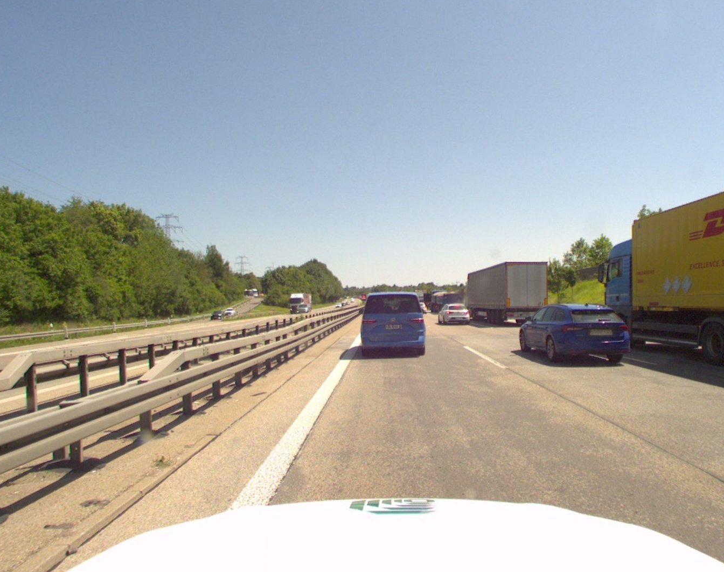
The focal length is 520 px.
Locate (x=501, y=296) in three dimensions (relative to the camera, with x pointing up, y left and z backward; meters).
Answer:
(-0.69, -8.91, -32.51)

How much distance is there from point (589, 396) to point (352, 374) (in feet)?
16.5

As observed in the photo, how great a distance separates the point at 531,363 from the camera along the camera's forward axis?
12.5 m

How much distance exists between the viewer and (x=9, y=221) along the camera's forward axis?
4613 centimetres

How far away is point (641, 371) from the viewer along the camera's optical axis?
10.6 m

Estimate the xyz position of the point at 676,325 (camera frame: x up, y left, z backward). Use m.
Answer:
(-1.03, -8.43, -13.50)

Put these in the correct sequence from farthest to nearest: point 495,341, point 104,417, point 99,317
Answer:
point 99,317 → point 495,341 → point 104,417

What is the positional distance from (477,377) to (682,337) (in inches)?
259

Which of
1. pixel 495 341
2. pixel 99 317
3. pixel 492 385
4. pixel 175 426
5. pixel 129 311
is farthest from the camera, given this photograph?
pixel 129 311

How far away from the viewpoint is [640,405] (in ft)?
23.5

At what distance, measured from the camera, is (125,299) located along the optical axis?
66.3m

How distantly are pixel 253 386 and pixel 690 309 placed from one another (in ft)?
41.1

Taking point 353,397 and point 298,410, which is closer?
point 298,410

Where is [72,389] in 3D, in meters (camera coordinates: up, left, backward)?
(-2.08, 5.81, -10.82)

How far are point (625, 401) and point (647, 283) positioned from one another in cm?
874

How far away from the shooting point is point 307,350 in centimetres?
1793

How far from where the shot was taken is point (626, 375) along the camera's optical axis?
10.2m

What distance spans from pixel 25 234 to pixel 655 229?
163 feet

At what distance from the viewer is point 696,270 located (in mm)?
12515

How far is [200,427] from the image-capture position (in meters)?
6.71

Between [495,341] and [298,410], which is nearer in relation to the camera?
[298,410]

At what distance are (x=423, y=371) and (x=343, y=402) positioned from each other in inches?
140

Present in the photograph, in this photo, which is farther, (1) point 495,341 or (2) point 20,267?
(2) point 20,267
